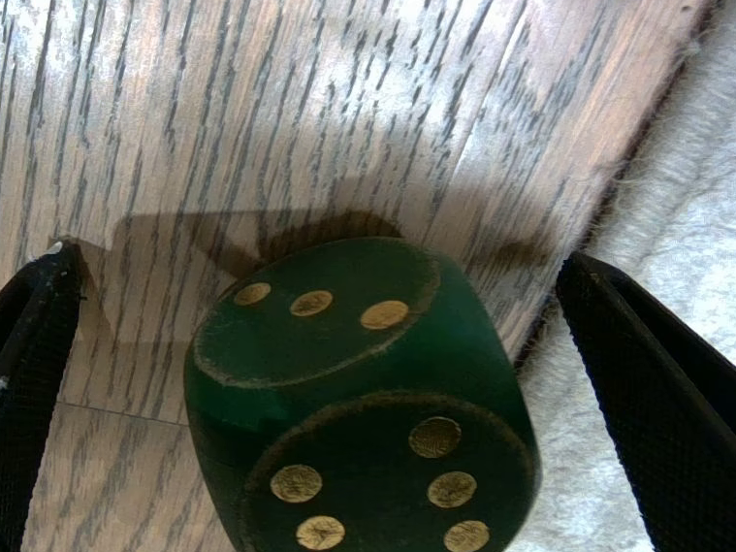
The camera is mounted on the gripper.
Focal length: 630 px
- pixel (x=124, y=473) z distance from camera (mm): 161
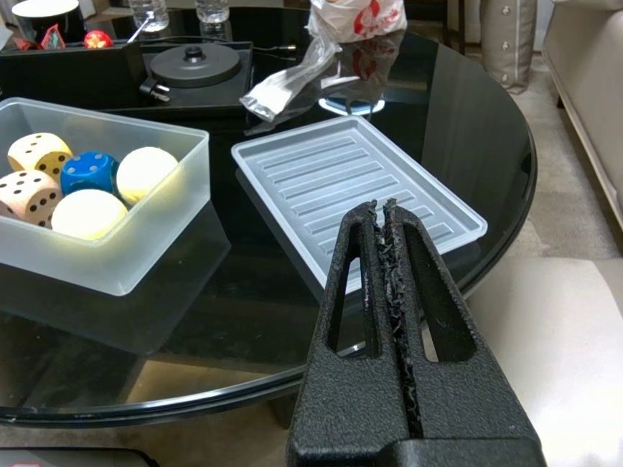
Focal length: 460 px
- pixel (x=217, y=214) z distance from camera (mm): 506
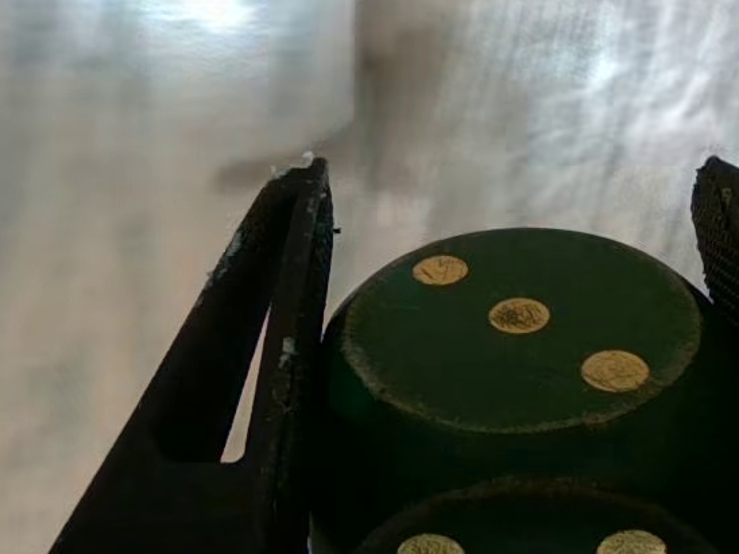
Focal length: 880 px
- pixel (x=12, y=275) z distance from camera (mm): 261
